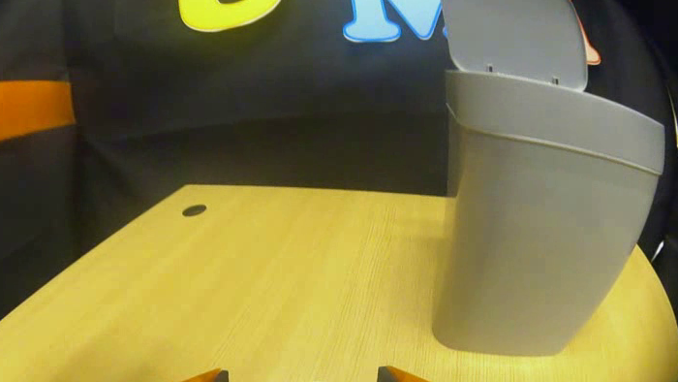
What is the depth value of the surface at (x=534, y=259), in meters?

0.208 m.

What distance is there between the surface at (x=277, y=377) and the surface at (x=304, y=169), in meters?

It comes to 0.498 m.

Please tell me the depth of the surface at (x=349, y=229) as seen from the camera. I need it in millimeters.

Roughly 494 mm from the viewpoint.

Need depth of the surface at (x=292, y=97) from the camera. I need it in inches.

Around 23.8 in.

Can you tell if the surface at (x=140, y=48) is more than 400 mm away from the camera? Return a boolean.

True

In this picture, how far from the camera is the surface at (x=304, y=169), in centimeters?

Roughly 66.6 cm from the viewpoint.

